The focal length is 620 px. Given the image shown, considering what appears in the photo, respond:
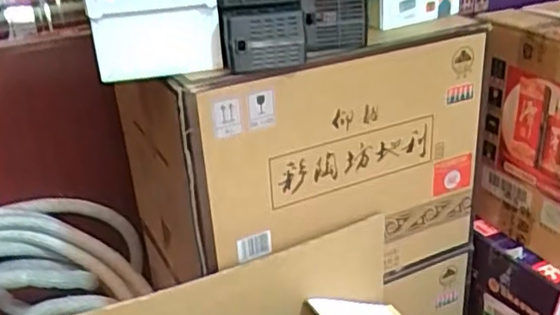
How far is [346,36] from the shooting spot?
0.683m

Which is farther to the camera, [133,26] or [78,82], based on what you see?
[78,82]

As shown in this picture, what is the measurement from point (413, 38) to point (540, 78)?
0.185 m

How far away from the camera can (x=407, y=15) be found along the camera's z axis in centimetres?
75.1

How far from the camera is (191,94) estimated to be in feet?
1.883

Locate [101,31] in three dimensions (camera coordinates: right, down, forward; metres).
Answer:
(-0.159, -0.112, 0.561)

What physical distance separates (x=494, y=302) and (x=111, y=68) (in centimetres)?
61.0

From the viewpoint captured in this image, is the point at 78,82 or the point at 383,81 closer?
the point at 383,81

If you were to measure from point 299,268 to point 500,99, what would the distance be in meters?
0.348

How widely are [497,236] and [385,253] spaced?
181 mm

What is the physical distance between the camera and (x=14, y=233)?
93.1 cm

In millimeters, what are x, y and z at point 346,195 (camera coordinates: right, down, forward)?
(79, 45, 728)

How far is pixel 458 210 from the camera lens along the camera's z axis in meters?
0.819

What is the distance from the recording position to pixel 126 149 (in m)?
0.896

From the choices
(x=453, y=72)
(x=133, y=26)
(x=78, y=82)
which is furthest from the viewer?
(x=78, y=82)

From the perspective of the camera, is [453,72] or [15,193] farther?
[15,193]

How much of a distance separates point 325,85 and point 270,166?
10.4 centimetres

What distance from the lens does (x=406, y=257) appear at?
818 millimetres

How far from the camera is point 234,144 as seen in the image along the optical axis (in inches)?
24.36

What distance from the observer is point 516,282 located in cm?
81.5

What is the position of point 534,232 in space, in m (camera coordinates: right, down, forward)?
(0.337, 0.099, 0.804)

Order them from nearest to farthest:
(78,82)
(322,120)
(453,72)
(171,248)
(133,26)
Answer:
(133,26) → (322,120) → (453,72) → (171,248) → (78,82)

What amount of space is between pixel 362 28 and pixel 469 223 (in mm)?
339
